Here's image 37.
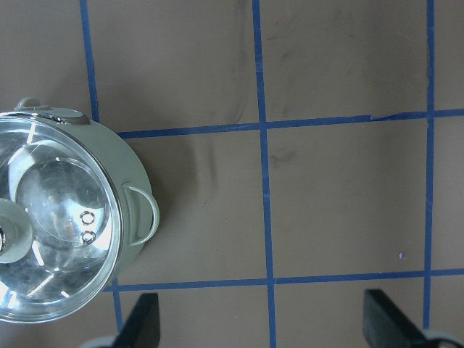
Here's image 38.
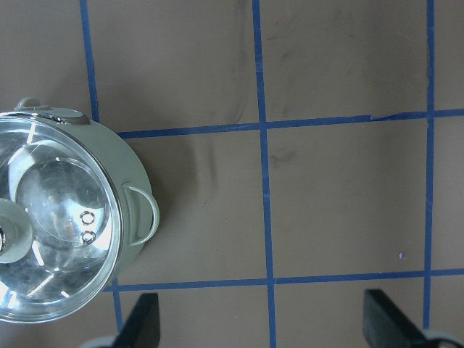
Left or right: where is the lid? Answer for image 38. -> left
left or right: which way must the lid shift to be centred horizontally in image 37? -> right
